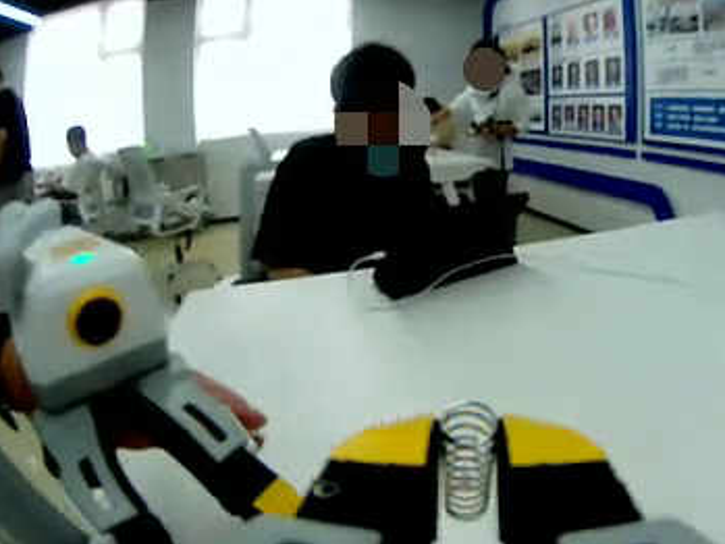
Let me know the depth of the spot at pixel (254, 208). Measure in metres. ~1.296 metres.
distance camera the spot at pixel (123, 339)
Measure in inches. ~6.6 inches.
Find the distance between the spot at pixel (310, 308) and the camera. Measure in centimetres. ~58.5 centimetres.
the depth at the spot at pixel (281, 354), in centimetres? ~47.3 centimetres.
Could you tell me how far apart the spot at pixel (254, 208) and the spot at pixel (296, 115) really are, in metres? ~3.348 metres.
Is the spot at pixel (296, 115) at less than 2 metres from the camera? No.
